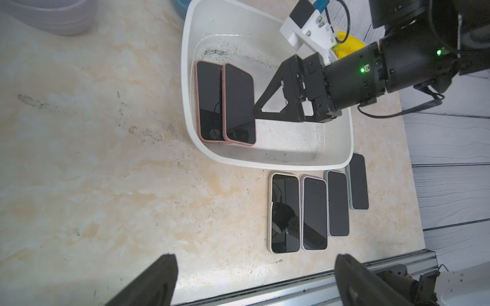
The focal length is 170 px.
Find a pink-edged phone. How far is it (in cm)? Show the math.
Location: (208, 70)
Endpoints: (208, 62), (212, 142)
Size in the image = √((212 − 208)² + (142 − 62)²) = 80 px
Physical size ≈ 14.4 cm
Depth = focal length × physical size ÷ size in the image = 170 × 14.4 ÷ 80 = 30.6 cm
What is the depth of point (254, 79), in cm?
37.9
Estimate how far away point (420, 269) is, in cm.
52.0
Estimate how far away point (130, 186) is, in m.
0.252
